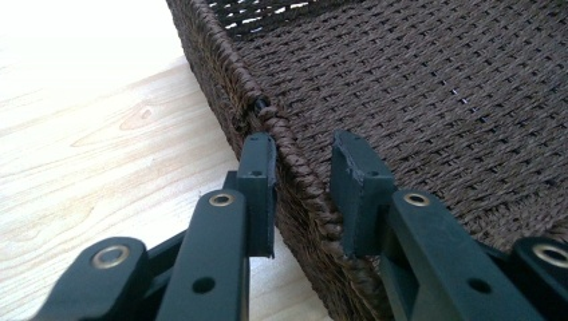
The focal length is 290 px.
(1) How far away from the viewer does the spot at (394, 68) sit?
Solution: Around 25.4 centimeters.
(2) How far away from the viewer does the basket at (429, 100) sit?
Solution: Around 23.5 centimeters.
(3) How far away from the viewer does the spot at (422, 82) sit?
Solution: Around 24.6 centimeters.
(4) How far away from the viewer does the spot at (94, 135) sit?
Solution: Around 23.6 centimeters.
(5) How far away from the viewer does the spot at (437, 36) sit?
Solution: Around 27.4 centimeters.
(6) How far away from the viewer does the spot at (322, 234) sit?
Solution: Around 9.6 centimeters.
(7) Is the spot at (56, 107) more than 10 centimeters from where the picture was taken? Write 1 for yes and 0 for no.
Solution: 1
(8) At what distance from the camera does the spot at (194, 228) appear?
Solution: Its depth is about 6.5 centimeters.
